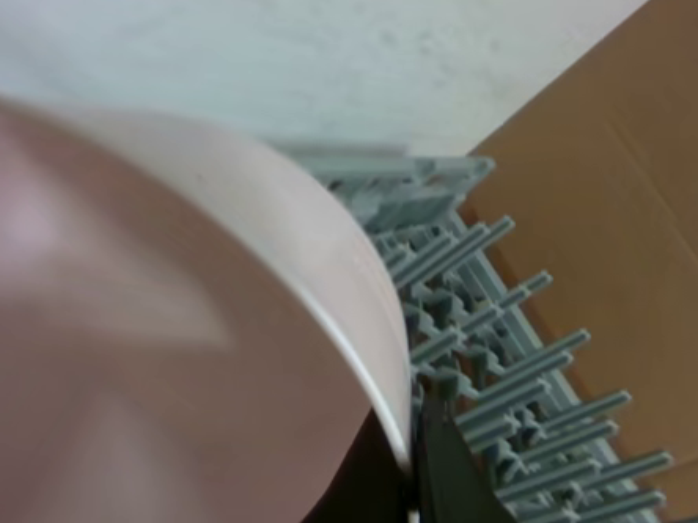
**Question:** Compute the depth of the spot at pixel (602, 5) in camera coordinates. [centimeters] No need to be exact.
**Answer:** It's 45 cm away.

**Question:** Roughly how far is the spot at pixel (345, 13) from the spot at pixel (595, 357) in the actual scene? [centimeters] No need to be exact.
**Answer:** Roughly 43 cm.

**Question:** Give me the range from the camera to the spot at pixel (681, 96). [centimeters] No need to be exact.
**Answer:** It's about 46 cm away.

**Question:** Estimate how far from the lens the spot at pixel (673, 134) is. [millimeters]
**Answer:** It's 469 mm away.

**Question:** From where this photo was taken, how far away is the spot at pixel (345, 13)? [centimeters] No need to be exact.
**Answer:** Estimated at 29 cm.

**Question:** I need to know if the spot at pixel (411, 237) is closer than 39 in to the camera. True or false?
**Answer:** True

